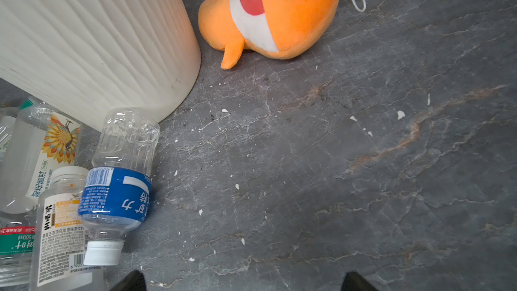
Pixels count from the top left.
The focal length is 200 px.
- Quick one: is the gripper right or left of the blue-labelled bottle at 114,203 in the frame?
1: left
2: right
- 2
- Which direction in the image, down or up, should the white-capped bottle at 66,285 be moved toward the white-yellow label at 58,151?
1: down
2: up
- 2
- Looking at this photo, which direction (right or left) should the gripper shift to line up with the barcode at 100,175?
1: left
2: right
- 1
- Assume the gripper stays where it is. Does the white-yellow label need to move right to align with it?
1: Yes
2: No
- 1
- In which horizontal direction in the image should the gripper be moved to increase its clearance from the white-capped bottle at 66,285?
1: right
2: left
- 1
